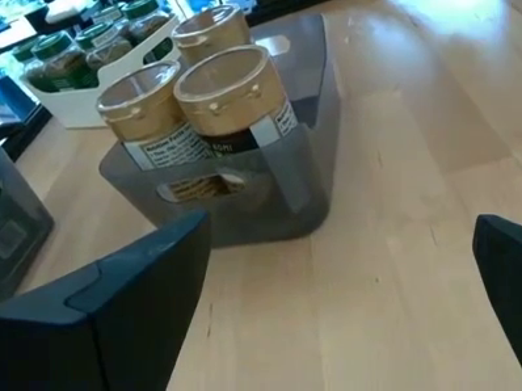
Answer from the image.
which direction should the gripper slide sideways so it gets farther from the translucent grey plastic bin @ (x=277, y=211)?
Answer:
Right
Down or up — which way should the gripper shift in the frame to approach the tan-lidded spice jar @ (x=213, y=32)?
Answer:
Up
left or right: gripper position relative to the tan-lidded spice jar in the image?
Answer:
Right
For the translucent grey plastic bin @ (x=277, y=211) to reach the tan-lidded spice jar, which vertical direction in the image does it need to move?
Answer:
Up
